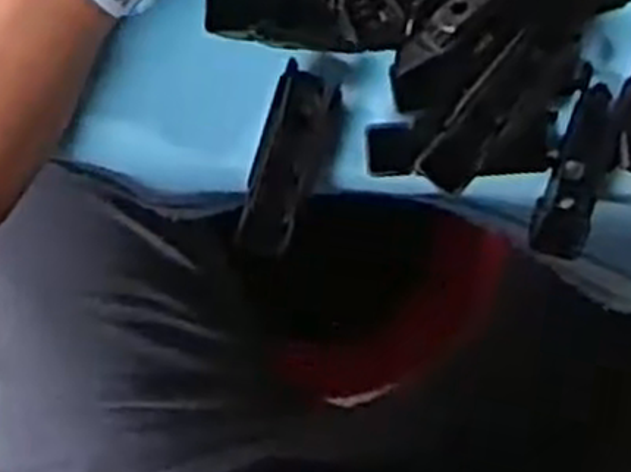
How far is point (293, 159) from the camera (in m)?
0.376
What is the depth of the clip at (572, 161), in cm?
38.4
